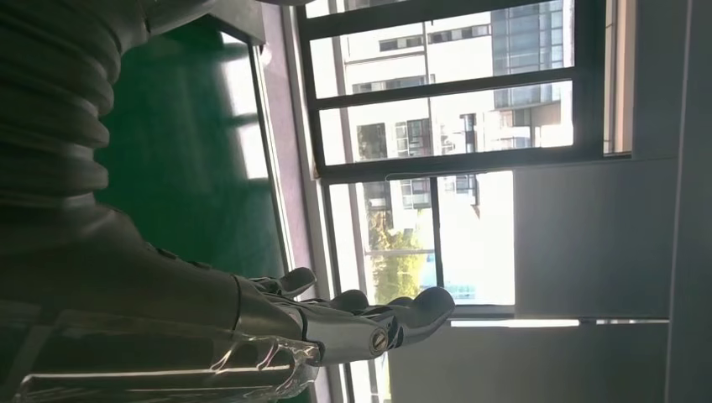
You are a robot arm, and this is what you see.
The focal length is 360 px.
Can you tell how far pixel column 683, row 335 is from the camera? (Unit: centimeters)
Somewhere near 269 centimeters.

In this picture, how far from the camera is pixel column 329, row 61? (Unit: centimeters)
I'd say 335 centimeters.

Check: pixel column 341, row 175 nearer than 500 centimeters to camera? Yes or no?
yes

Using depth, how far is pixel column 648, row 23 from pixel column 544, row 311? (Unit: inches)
Approximately 89 inches.

